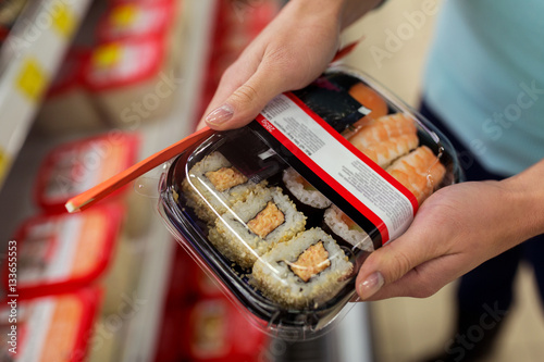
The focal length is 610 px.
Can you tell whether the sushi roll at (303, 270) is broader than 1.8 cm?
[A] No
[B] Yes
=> [B] Yes
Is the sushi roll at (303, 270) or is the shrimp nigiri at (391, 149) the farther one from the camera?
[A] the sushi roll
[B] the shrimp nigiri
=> [B] the shrimp nigiri
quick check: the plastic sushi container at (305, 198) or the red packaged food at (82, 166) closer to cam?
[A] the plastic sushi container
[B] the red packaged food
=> [A] the plastic sushi container
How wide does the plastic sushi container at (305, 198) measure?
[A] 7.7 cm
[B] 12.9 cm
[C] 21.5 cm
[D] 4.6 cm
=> [B] 12.9 cm
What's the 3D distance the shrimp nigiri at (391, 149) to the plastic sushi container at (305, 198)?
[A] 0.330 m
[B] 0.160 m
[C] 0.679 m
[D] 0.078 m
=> [D] 0.078 m
